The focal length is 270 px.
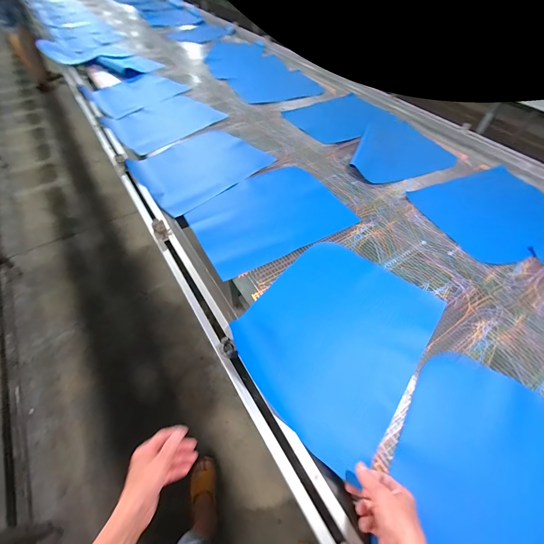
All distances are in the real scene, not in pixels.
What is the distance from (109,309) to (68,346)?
0.236m

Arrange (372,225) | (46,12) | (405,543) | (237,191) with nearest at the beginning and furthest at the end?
(405,543)
(372,225)
(237,191)
(46,12)

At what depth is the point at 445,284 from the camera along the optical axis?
679mm

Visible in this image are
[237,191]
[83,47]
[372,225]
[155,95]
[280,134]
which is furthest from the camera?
[83,47]

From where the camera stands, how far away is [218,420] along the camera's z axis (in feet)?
3.860

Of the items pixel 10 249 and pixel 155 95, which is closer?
pixel 155 95

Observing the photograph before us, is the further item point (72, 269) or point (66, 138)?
point (66, 138)

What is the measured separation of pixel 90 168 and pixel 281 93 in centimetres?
155.0

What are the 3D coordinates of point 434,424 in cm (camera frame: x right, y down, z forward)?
(38.0, 35.8, 63.2)

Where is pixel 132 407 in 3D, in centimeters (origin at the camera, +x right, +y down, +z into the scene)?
(-60.2, 58.5, 116.4)

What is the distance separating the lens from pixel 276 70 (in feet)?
4.673

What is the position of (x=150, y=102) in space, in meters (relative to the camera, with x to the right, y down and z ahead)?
(-0.530, -0.739, 1.173)

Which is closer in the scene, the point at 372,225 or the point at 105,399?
the point at 372,225

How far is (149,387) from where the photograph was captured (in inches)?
47.46

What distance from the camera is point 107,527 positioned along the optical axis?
33.8 centimetres

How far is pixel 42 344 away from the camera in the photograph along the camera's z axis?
52.43 inches

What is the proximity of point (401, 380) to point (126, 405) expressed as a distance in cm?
114.7

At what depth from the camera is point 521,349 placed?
58.1cm

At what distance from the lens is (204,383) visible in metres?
1.230

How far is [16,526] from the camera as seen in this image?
82.5 cm

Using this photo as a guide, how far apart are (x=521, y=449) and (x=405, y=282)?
0.378m

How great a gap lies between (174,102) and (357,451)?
1396 millimetres

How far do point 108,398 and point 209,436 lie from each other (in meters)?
0.474
